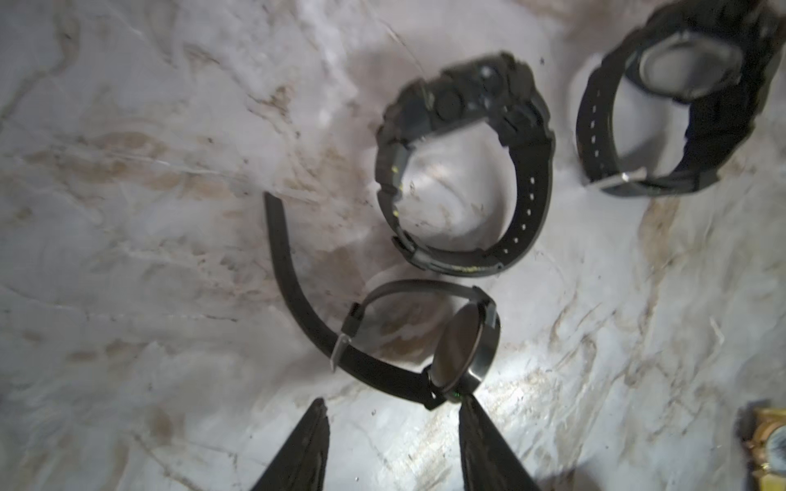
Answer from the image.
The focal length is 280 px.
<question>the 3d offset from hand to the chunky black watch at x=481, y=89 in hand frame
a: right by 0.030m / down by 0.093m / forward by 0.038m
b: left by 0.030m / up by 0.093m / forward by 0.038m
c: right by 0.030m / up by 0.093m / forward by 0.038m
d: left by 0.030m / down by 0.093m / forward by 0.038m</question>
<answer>c</answer>
